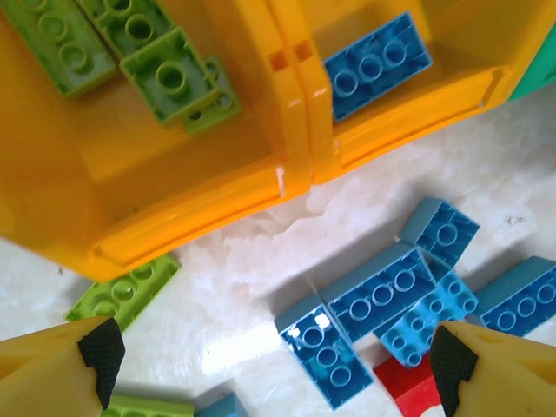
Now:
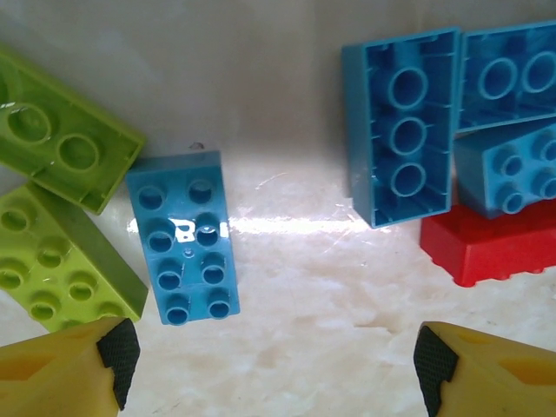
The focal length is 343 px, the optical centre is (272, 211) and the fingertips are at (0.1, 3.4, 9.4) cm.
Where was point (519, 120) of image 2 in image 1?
[385, 321]
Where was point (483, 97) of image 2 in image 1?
[358, 320]
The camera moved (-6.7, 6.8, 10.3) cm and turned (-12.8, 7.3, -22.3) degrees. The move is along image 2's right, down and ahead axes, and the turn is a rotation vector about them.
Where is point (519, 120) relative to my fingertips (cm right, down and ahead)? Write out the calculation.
In image 1: (385, 321)
Lens distortion: small
Without the rotation = (385, 321) rotated by (12.8, -7.3, 22.3) degrees = (303, 264)
Shift in x = 303 - 519 = -216 px
Pixels from centre = 303 - 272 = 31 px
Depth = (focal length × move right - pixels from centre × move ahead) / shift = (343 × (-6.7) - 31 × 10.3) / (-216) = (-2298.1 - 319.3) / (-216) = -2617.4 / (-216) = 12.1 cm
Right of the camera = (x - centre x) × depth / focal length = (519 - 272) × 12.1 / 343 = 8.7 cm
Down from the camera = (y - centre y) × depth / focal length = (120 - 211) × 12.1 / 343 = -3.2 cm
Offset = (right, down, depth) - fingertips = (8.7, -3.2, 12.1) - (0.1, 3.4, 9.4) = (8.6, -6.6, 2.7) cm
Would closing now pinch that exact spot? no
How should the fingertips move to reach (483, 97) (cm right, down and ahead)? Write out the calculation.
In image 1: (358, 320)
Lens distortion: small
Without the rotation = (358, 320) rotated by (12.8, -7.3, 22.3) degrees = (280, 255)
Shift in x = 280 - 483 = -203 px
Pixels from centre = 280 - 272 = 8 px
Depth = (focal length × move right - pixels from centre × move ahead) / shift = (343 × (-6.7) - 8 × 10.3) / (-203) = (-2298.1 - 82.4) / (-203) = -2380.5 / (-203) = 11.7 cm
Right of the camera = (x - centre x) × depth / focal length = (483 - 272) × 11.7 / 343 = 7.2 cm
Down from the camera = (y - centre y) × depth / focal length = (97 - 211) × 11.7 / 343 = -3.9 cm
Offset = (right, down, depth) - fingertips = (7.2, -3.9, 11.7) - (0.1, 3.4, 9.4) = (7.1, -7.3, 2.3) cm
Would closing now pinch that exact spot? no
